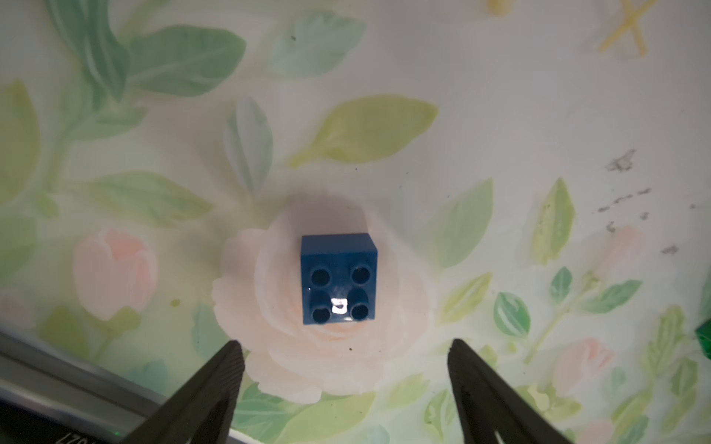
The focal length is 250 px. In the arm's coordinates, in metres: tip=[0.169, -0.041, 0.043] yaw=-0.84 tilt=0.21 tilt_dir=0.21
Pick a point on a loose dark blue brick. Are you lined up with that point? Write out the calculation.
Loose dark blue brick: at (338, 281)
Spot straight below the gripper: (344, 324)
Offset right in the picture ≈ -0.002 m
Offset up in the picture ≈ 0.020 m
Picture right, in the arm's axes = (cos(yaw), sin(yaw)) = (cos(-0.84), sin(-0.84)) = (0.667, -0.745)
Picture up, in the arm's axes = (-sin(yaw), cos(yaw)) = (0.745, 0.667)
Move = offset right * picture right + offset up * picture up = -0.002 * (0.667, -0.745) + 0.020 * (0.745, 0.667) = (0.014, 0.015) m
Goal = tip + move = (0.169, -0.041) + (0.014, 0.015) = (0.183, -0.026) m
Distance to move = sqrt(0.014^2 + 0.015^2) = 0.021 m
Lined up (within 0.02 m)? 0.021 >= 0.02, so no
